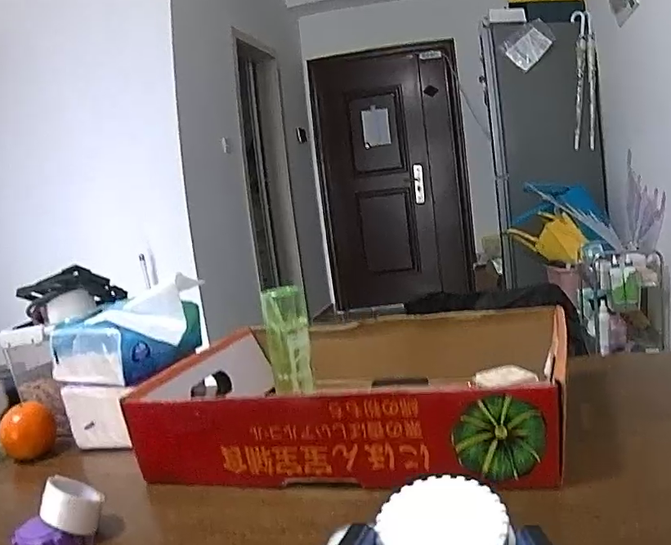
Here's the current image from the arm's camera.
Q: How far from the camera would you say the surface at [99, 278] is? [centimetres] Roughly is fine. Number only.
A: 63
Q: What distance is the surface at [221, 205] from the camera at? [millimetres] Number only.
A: 3244
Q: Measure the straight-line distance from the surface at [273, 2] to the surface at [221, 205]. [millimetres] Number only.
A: 1959
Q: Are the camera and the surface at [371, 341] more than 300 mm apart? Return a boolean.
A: True
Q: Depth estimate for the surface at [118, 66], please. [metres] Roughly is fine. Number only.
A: 2.80
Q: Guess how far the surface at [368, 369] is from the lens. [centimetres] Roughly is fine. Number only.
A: 61
